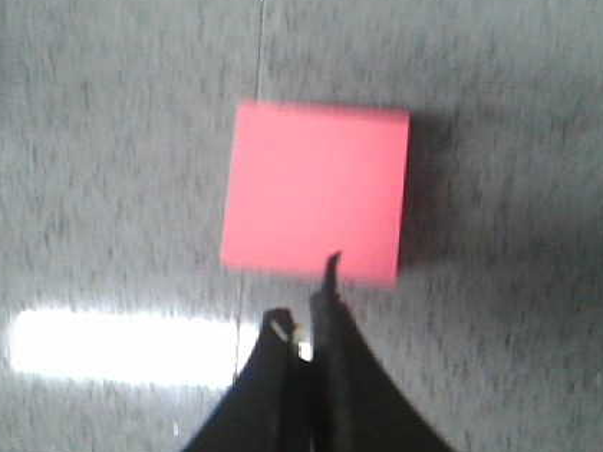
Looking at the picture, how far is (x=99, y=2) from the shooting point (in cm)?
32.1

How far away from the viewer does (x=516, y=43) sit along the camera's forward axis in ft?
0.99

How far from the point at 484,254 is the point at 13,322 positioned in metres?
0.21

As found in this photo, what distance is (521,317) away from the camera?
0.30m

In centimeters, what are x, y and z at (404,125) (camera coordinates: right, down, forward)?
(3.6, -3.5, 24.6)

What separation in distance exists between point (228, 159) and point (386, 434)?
0.24 metres

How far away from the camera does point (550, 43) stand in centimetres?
30.1

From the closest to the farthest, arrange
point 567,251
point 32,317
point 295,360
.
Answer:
point 295,360 → point 567,251 → point 32,317

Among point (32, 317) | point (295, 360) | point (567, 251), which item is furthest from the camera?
point (32, 317)

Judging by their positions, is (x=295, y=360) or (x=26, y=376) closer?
(x=295, y=360)

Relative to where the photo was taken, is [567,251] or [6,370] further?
[6,370]

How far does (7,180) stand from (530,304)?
0.773 feet

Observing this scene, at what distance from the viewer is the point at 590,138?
11.75 inches

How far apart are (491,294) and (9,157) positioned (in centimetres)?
22.2

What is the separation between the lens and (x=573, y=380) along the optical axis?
29.5cm

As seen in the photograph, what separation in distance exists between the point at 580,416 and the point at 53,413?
0.22 metres

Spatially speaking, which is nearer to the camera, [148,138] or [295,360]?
[295,360]

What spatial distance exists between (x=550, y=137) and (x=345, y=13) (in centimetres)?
10.4

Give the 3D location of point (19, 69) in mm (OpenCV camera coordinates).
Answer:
(-131, -72, 323)

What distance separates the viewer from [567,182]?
0.979ft

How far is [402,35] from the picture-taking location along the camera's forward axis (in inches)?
12.09

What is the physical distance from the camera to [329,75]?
30.9cm

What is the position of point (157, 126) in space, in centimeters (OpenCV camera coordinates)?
(-6.5, -4.5, 31.6)
